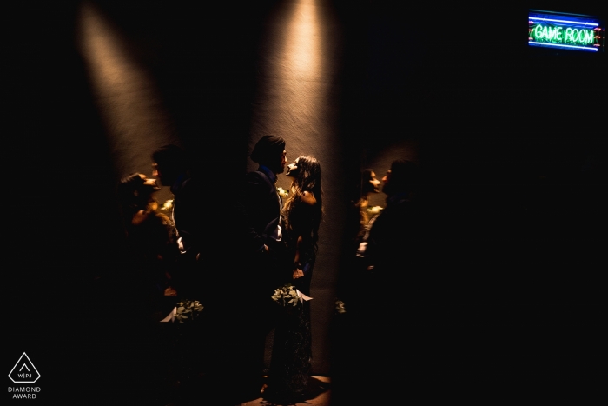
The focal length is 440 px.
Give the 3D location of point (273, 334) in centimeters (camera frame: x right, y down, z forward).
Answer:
(-32, 138, 466)

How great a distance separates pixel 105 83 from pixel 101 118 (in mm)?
343

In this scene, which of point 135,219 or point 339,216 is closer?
point 135,219

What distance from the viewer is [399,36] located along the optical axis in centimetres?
493

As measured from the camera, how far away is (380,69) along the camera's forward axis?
191 inches

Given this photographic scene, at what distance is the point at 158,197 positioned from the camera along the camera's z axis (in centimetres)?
409

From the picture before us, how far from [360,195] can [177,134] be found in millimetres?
1955

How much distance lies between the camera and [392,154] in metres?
4.83

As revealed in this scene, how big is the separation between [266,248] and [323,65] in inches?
80.6

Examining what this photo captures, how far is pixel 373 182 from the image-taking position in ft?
15.2

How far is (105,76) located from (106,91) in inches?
5.5

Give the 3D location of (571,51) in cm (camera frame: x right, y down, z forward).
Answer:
(366, -207, 605)

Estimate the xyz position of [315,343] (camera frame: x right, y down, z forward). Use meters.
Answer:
(0.13, 1.55, 4.88)

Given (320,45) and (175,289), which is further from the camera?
(320,45)

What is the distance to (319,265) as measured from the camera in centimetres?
484

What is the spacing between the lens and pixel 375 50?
4.86m

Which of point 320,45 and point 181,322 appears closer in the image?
point 181,322

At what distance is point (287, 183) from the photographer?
15.0 ft

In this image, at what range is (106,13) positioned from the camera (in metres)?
4.24

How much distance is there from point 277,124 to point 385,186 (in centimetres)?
131

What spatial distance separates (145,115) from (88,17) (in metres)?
1.07
